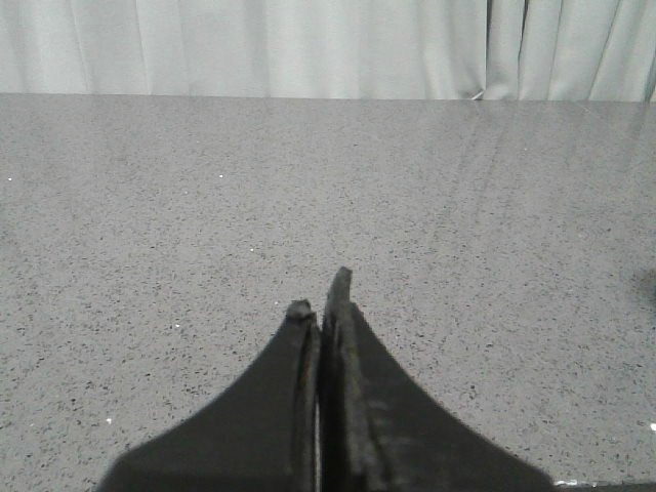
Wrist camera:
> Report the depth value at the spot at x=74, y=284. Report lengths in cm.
roughly 39.1 centimeters
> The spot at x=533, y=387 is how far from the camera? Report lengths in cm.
roughly 31.8 centimeters
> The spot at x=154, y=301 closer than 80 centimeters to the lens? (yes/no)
yes
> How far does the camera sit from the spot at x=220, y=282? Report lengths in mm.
roughly 399 millimeters
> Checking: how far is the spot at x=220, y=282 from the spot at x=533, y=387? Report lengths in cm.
roughly 23.6 centimeters
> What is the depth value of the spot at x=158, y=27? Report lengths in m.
roughly 0.729 meters
